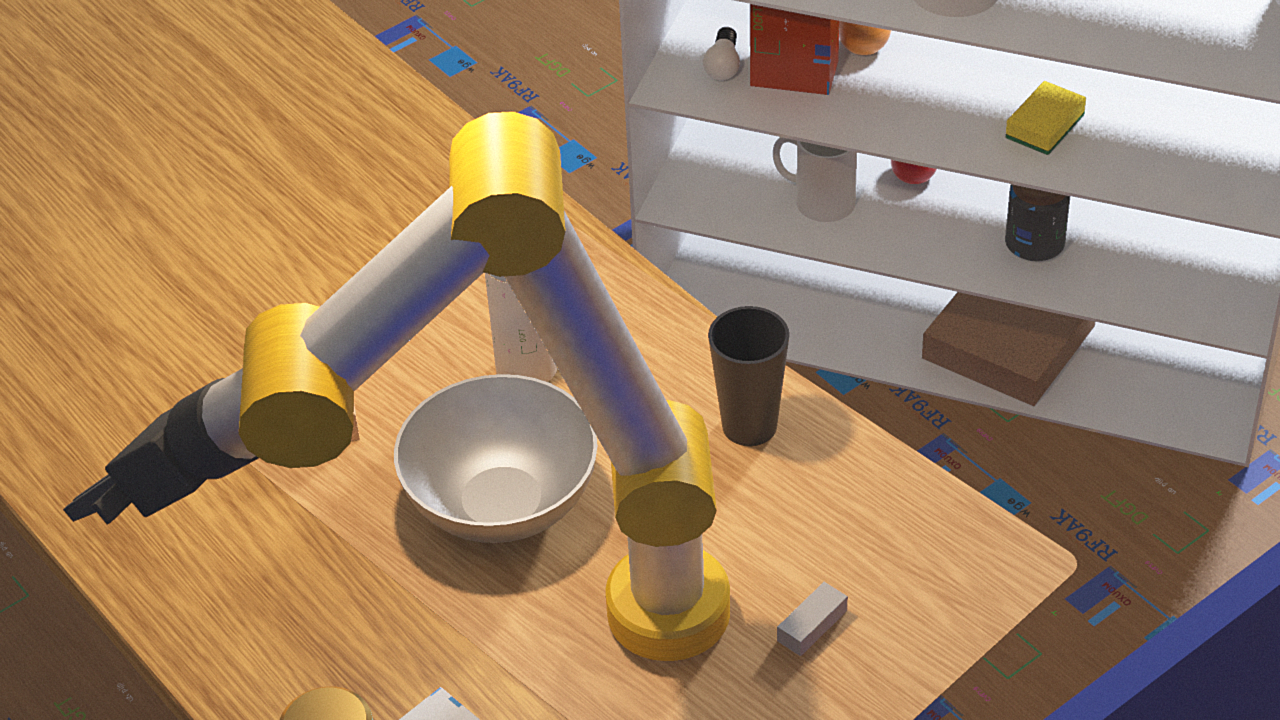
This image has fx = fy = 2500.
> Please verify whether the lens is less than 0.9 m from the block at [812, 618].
no
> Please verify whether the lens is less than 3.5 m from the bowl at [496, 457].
yes
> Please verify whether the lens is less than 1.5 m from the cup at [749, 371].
no
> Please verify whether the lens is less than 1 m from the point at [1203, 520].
no
